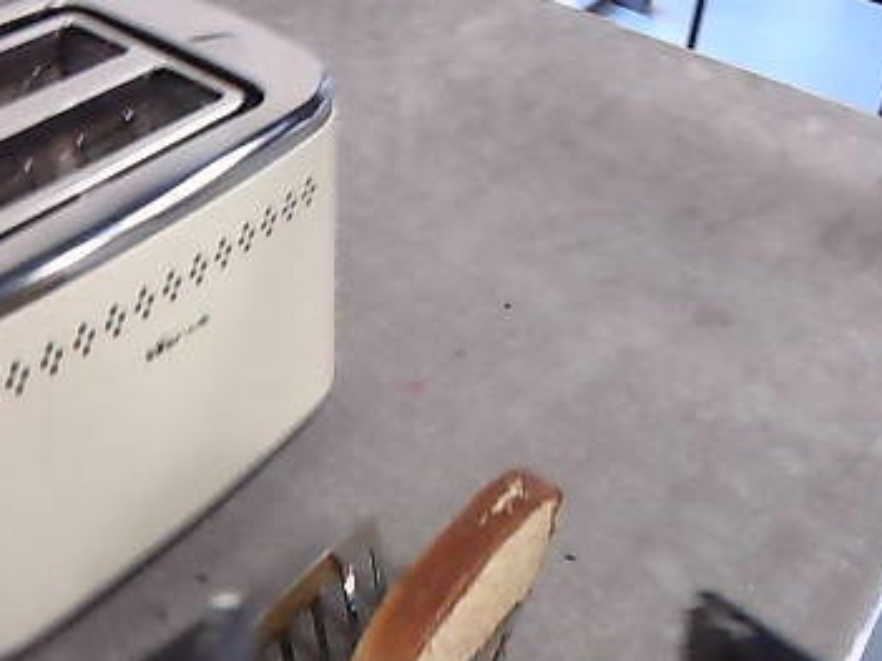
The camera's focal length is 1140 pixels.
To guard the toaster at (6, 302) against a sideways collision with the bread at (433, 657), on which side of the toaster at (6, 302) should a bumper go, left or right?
Right.

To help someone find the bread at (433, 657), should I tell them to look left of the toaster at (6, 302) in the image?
No.

